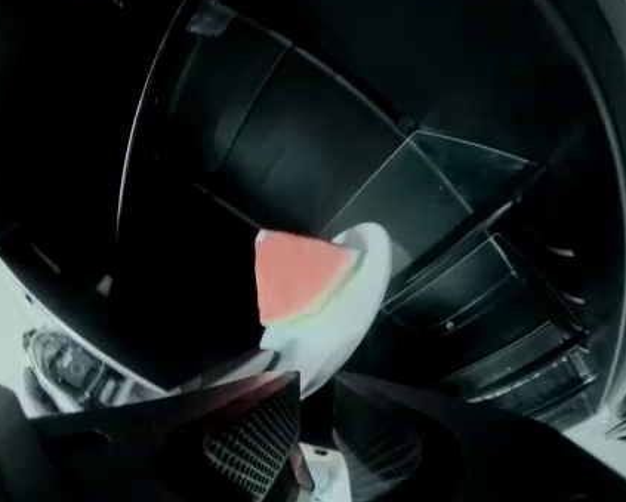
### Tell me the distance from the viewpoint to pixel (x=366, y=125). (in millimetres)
Estimated at 280mm.

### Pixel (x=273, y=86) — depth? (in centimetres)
26.7cm from the camera.

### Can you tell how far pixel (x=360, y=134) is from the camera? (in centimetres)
It's about 28.9cm away.

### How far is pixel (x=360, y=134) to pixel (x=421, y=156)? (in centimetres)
My estimate is 9.1cm.

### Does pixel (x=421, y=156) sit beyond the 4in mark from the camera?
Yes

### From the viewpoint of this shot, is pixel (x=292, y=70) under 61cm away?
Yes

